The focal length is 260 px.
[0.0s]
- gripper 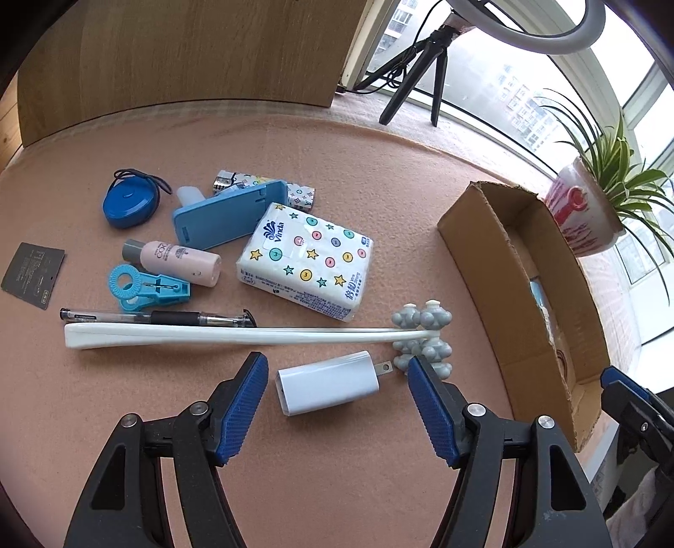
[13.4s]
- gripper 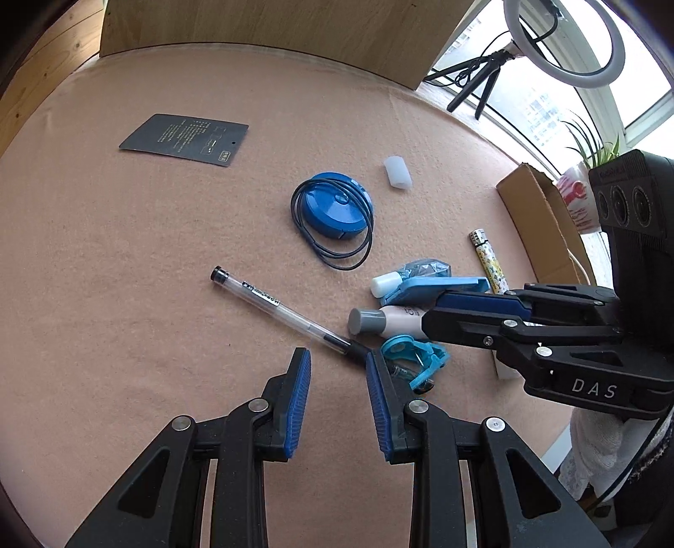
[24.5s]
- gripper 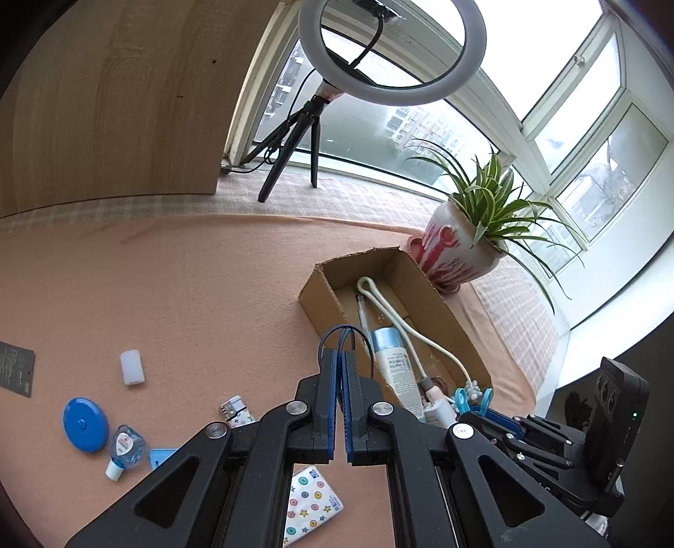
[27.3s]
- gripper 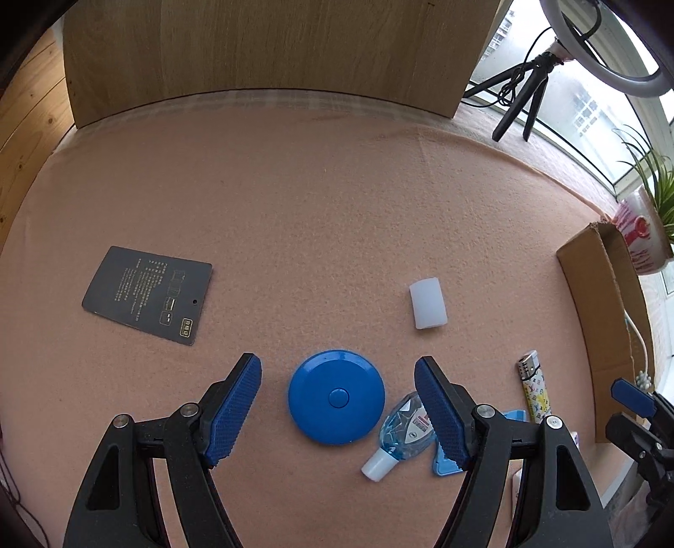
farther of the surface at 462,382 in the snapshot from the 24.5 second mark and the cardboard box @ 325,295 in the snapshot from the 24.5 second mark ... The surface at 462,382 in the snapshot from the 24.5 second mark
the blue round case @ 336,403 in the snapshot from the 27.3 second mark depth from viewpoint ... 11.9 centimetres
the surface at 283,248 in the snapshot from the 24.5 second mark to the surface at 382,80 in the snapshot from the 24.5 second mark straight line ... 42.3 centimetres
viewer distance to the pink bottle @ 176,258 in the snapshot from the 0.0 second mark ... 13.1 centimetres
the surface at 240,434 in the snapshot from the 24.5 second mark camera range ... 6.5 centimetres
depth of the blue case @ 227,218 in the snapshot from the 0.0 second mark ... 15.1 centimetres
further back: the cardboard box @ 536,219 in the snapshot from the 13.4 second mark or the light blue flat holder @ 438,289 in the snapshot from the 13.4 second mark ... The cardboard box
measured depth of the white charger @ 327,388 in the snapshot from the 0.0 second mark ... 11.3 centimetres
